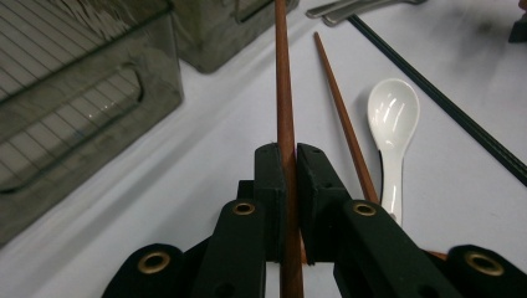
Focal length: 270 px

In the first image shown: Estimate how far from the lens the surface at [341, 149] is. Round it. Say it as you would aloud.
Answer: Twenty centimetres.
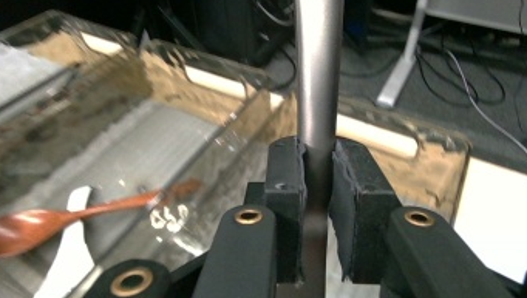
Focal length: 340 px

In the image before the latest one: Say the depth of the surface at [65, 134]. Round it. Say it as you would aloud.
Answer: Eighteen centimetres.
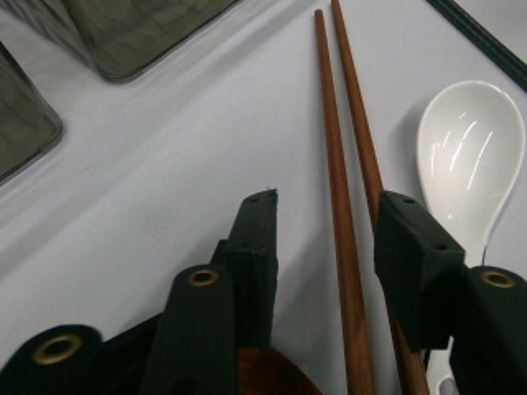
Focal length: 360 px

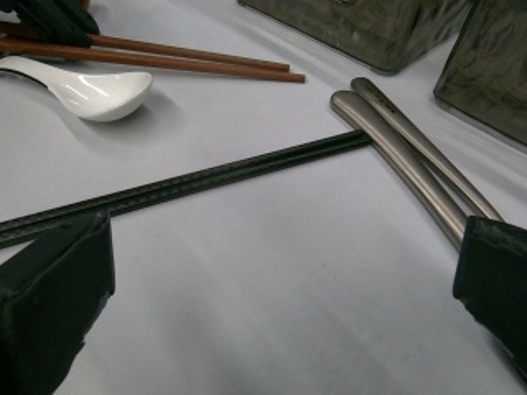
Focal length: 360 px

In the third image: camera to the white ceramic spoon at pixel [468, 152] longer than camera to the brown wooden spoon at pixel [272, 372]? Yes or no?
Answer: Yes.
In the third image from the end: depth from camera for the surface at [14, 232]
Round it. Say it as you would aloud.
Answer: Twenty-seven centimetres.
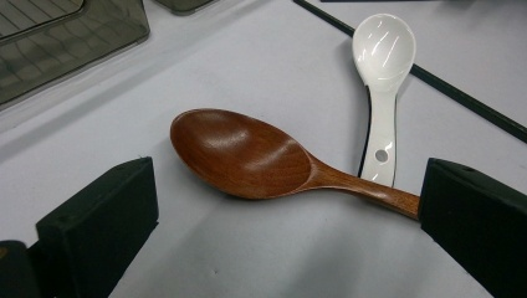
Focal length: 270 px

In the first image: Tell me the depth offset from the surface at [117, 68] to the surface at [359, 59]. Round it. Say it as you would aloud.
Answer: Thirteen centimetres.
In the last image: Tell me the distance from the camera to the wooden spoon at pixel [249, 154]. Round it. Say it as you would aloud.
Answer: Thirteen centimetres.
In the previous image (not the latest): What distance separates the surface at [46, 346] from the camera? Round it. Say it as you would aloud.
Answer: Six centimetres.
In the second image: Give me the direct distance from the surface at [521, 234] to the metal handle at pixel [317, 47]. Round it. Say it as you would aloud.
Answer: Thirty centimetres.
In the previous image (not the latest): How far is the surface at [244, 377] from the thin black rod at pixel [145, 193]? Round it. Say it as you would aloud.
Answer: Nine centimetres.
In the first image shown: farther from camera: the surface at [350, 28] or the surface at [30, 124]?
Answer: The surface at [350, 28].
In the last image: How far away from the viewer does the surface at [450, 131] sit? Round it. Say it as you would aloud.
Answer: Sixteen centimetres.
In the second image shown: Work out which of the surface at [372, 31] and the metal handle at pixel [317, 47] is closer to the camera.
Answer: The metal handle at pixel [317, 47].
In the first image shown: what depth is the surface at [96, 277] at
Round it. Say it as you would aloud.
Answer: Fourteen centimetres.
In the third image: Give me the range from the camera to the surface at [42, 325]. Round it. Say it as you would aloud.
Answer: Twelve centimetres.
